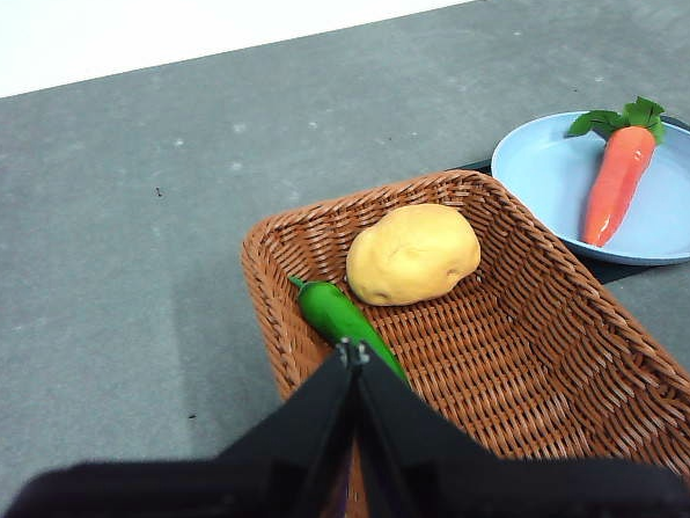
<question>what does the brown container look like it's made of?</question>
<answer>woven wicker or rattan</answer>
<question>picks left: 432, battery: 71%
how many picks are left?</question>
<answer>There are 432 picks left.</answer>
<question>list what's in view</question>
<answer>basket, yellow potato, green pepper, carrot, blue plate, grey tabletop, dark gripper</answer>
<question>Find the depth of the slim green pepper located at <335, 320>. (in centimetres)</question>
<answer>33.0cm</answer>
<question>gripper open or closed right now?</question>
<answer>The gripper looks closed, with its fingertips together.</answer>
